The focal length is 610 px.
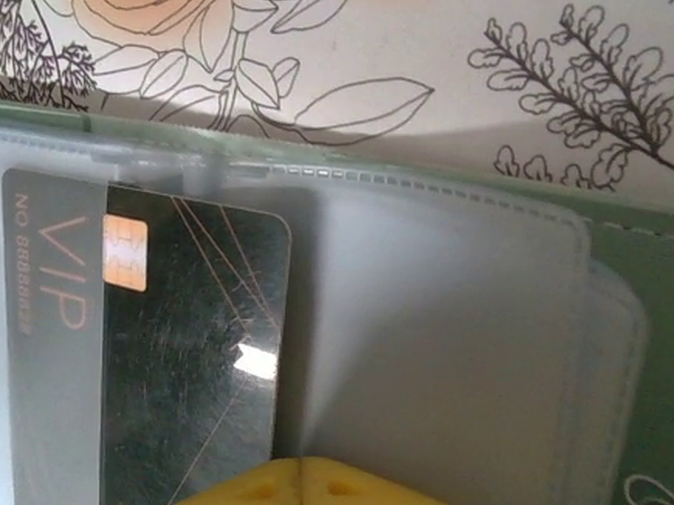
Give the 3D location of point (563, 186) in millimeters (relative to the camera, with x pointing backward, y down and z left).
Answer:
(-78, -8, -28)

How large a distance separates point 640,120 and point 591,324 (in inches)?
0.98

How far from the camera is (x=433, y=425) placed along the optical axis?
0.268 feet

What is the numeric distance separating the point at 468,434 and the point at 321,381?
21mm

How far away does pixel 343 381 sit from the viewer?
0.085 m

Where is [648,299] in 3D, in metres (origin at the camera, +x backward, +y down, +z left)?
(-0.072, 0.005, -0.036)

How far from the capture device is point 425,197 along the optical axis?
0.255ft

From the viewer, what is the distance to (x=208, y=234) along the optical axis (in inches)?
3.34

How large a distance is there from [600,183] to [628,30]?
0.059 ft

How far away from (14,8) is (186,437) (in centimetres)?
8.4

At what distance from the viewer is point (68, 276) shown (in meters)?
0.096

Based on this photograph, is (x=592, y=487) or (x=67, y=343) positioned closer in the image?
(x=592, y=487)

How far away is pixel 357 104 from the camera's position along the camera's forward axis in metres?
0.086

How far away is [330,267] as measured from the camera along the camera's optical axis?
0.083 meters

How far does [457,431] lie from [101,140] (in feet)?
0.225

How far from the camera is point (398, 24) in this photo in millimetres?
83

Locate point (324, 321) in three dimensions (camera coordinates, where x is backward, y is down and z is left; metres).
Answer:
(-0.085, 0.010, 0.002)

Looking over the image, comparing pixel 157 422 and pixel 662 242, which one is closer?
pixel 662 242

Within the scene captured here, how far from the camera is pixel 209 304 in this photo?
86mm

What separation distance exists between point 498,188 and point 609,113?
16 mm
